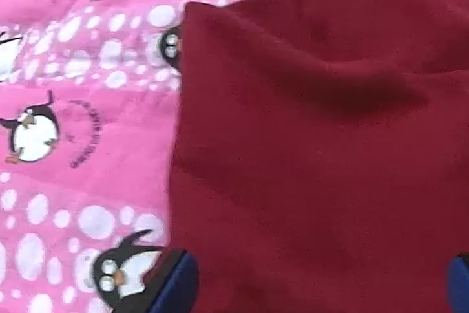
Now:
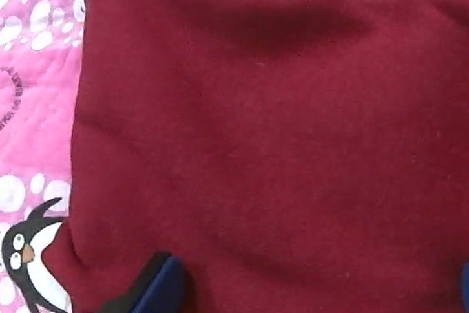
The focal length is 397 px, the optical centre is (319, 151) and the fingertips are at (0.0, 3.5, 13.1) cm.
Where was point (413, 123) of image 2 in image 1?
[454, 179]
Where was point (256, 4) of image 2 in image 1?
[332, 76]
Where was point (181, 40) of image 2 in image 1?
[268, 103]
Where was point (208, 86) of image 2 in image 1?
[289, 143]
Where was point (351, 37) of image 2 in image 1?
[408, 107]
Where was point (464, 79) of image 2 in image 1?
out of view
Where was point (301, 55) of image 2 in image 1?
[366, 120]
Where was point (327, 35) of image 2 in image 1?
[388, 104]
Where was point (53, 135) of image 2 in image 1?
[139, 172]
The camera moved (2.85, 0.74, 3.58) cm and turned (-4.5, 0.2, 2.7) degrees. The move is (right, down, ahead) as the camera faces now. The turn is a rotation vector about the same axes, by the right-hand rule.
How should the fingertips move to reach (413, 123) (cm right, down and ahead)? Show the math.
In image 1: (454, 179)
Lens distortion: too large to triangulate
Depth by eye ~ 13.0 cm
Right of the camera = (x - centre x) * depth / focal length = (413 - 319) * 13.0 / 397 = 3.1 cm
Down from the camera = (y - centre y) * depth / focal length = (123 - 151) * 13.0 / 397 = -0.9 cm
From the fingertips = (right, down, depth) - fingertips = (3.1, -0.9, 13.0) - (0.0, 3.5, 13.1) = (3.1, -4.4, -0.1) cm
Would the fingertips close on that exact spot? no
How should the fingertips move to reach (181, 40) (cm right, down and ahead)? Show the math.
In image 1: (268, 103)
Lens distortion: too large to triangulate
Depth by eye ~ 14.1 cm
Right of the camera ~ -5.3 cm
Down from the camera ~ -4.2 cm
From the fingertips = (right, down, depth) - fingertips = (-5.3, -4.2, 14.1) - (0.0, 3.5, 13.1) = (-5.3, -7.7, 1.0) cm
Would the fingertips close on that exact spot? no
